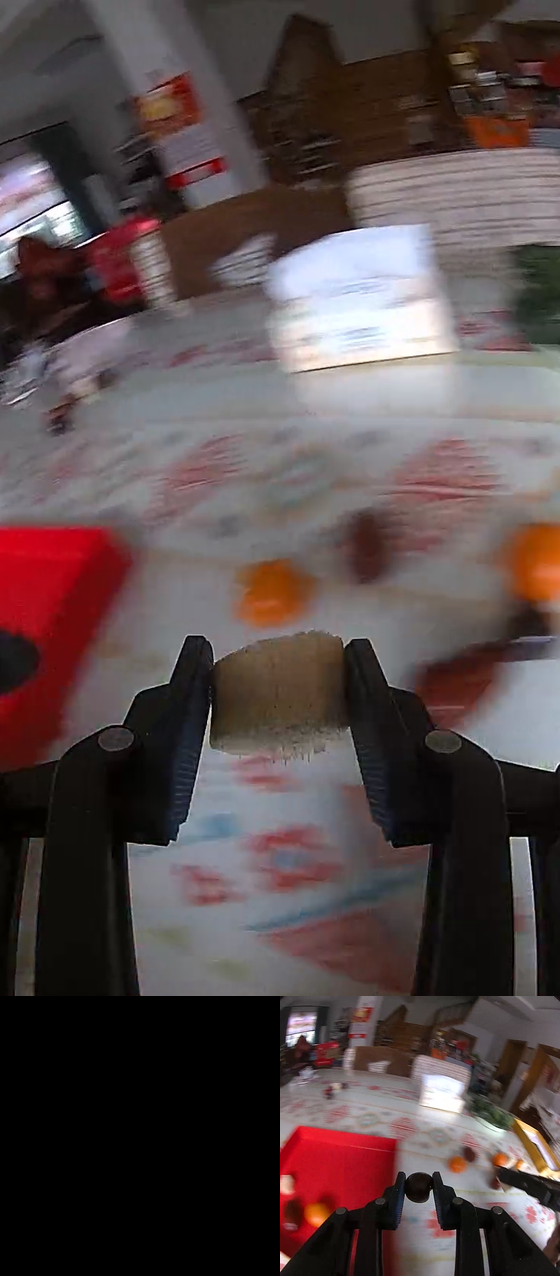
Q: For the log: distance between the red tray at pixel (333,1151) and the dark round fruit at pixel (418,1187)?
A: approx. 18.9 centimeters
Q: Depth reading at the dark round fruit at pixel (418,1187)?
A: approx. 10.8 centimeters
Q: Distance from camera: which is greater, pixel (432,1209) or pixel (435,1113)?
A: pixel (435,1113)
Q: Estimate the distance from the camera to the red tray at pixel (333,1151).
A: approx. 20.7 centimeters
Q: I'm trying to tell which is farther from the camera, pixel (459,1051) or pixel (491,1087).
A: pixel (491,1087)
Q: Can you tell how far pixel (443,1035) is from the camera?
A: approx. 224.2 centimeters
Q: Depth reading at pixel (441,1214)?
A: approx. 7.0 centimeters
